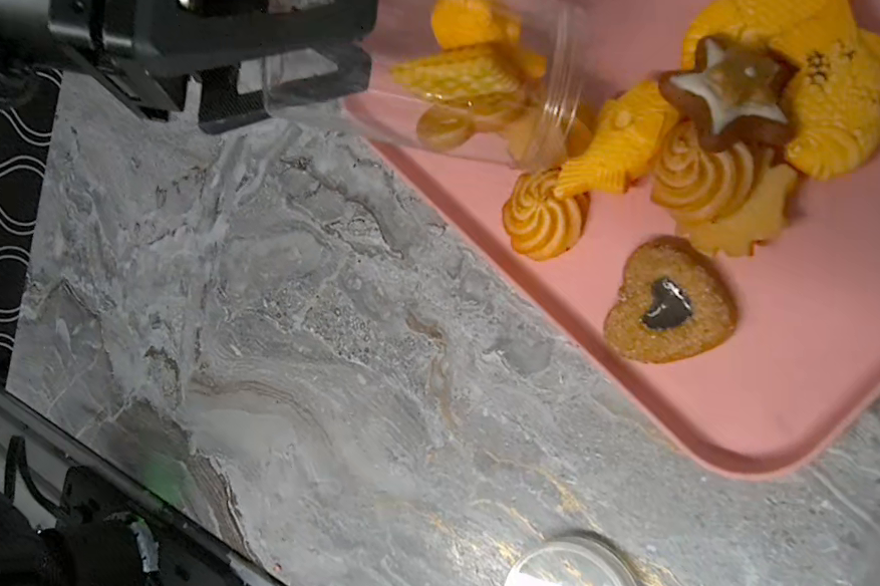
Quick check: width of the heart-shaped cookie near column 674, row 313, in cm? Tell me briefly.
The heart-shaped cookie near column 674, row 313 measures 4.8 centimeters across.
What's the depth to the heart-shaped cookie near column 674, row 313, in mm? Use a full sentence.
Seen from the camera, the heart-shaped cookie near column 674, row 313 lies at a depth of 282 millimeters.
